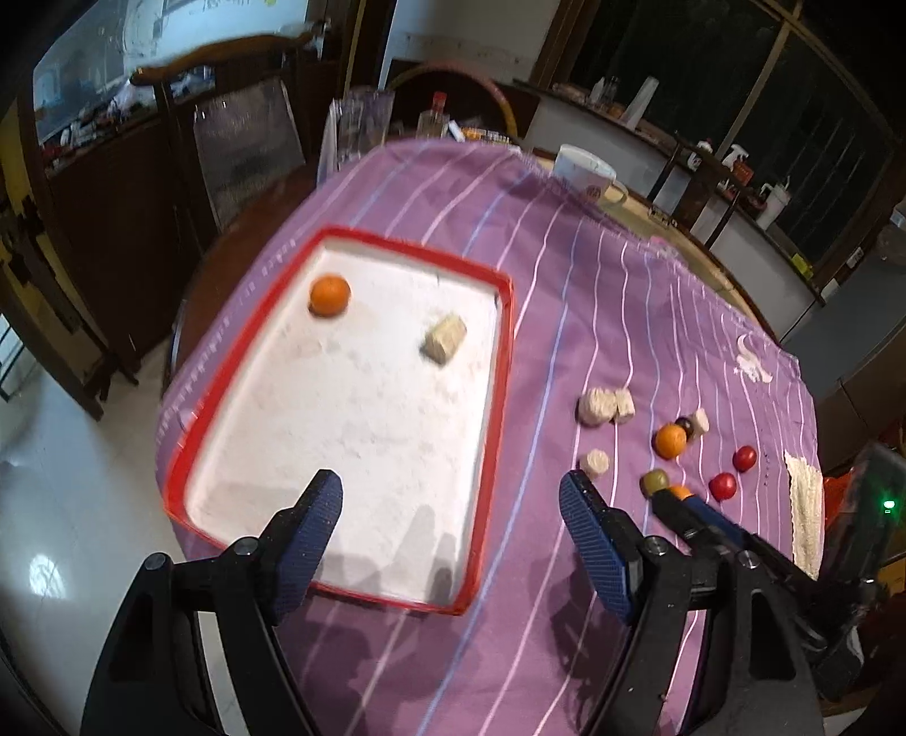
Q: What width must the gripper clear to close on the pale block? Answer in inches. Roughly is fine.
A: Maybe 1 in.
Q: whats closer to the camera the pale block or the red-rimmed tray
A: Going with the red-rimmed tray.
